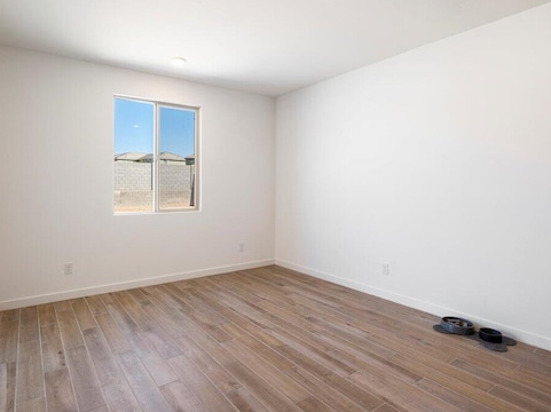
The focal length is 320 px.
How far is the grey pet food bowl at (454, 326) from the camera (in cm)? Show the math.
Edges: (433, 324), (475, 330)
True span ≈ 36.8 cm
Apparent span = √((475 - 433)² + (330 - 324)²) = 42 px
Distance = focal length · true span / apparent span = 320 · 36.8 / 42 = 280.4 cm
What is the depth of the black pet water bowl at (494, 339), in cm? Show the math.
Edges: (477, 330), (508, 348)
True span ≈ 28.6 cm
Apparent span = √((508 - 477)² + (348 - 330)²) = 36 px
Distance = focal length · true span / apparent span = 320 · 28.6 / 36 = 254.2 cm
